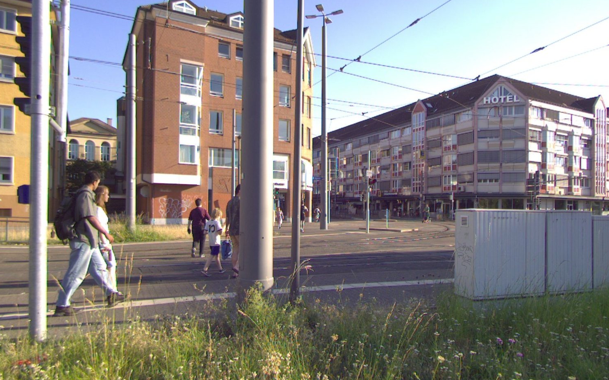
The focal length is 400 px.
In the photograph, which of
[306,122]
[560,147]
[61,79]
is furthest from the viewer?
[560,147]

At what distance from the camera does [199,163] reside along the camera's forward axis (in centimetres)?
3501

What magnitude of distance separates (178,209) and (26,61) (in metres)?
31.3

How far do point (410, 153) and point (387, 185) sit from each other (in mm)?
8853

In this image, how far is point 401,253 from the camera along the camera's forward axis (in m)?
11.8

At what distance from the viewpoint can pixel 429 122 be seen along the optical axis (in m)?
67.0

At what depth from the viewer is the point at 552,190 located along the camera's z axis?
5805 cm

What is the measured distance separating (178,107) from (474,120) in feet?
138

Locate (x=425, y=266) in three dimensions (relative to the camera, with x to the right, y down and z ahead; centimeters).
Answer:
(281, 170, 933)

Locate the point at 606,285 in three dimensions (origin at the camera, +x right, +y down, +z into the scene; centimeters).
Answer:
(395, 120, 521)

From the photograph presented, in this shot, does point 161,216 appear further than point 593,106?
No

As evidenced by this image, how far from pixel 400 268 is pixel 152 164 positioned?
91.7 feet

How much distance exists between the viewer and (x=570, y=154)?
61.9m

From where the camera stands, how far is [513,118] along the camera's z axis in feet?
186

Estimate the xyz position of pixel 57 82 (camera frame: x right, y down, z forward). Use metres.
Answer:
(-3.52, -1.47, 5.83)

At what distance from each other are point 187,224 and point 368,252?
17.4 feet

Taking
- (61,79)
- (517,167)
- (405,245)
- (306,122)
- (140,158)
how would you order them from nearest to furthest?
(61,79) < (405,245) < (140,158) < (306,122) < (517,167)

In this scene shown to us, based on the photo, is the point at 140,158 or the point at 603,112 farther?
the point at 603,112

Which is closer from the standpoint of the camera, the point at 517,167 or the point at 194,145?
the point at 194,145

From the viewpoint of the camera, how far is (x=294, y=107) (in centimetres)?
541

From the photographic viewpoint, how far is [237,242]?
14.5 feet

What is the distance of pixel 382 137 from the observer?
78.6m

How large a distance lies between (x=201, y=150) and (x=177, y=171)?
3.18 meters
